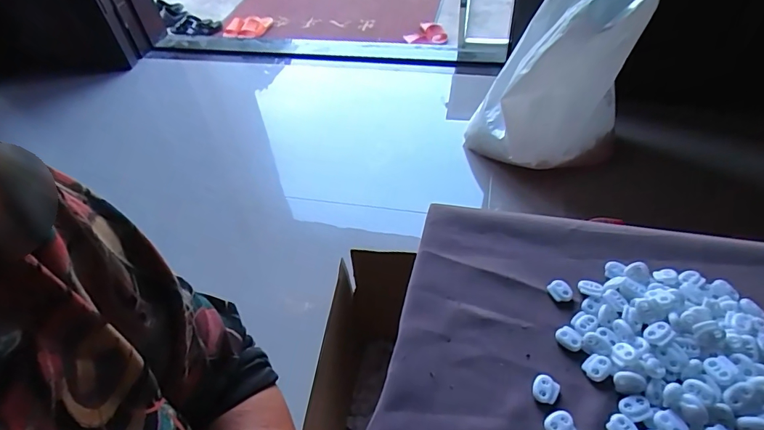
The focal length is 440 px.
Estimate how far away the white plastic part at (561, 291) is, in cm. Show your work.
Edge pixels: (546, 291), (572, 291)
Real size ≈ 2.4 cm
Size in the image = 572 - 546 = 26 px
Distance = focal length × real size / size in the image = 440 × 2.4 / 26 = 40.6 cm
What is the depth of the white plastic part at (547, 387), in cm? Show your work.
Edge pixels: (546, 374), (546, 404)
Real size ≈ 2.4 cm
Size in the image = 404 - 374 = 30 px
Distance = focal length × real size / size in the image = 440 × 2.4 / 30 = 35.2 cm
